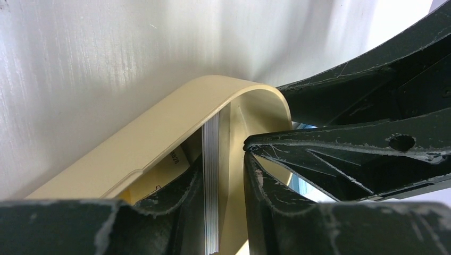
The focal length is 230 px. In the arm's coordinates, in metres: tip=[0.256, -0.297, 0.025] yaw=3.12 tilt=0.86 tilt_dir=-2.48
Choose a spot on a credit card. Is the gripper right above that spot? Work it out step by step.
Credit card: at (211, 186)
Going straight down, the gripper lands at: (223, 155)
Offset right in the image ≈ -0.023 m
Offset up in the image ≈ -0.004 m
Image right, in the arm's axes = (cos(yaw), sin(yaw)) = (cos(3.12), sin(3.12)) = (-1.000, 0.022)
Image up, in the arm's axes = (-sin(yaw), cos(yaw)) = (-0.022, -1.000)
Move = offset right × image right + offset up × image up = -0.023 × (-1.000, 0.022) + (-0.004) × (-0.022, -1.000) = (0.023, 0.003) m
New position = tip + move = (0.256, -0.297) + (0.023, 0.003) = (0.279, -0.294) m
Distance to move = √(0.023² + 0.003²) = 0.023 m
Lined up (within 0.02 m)? 0.023 ≥ 0.02, so no
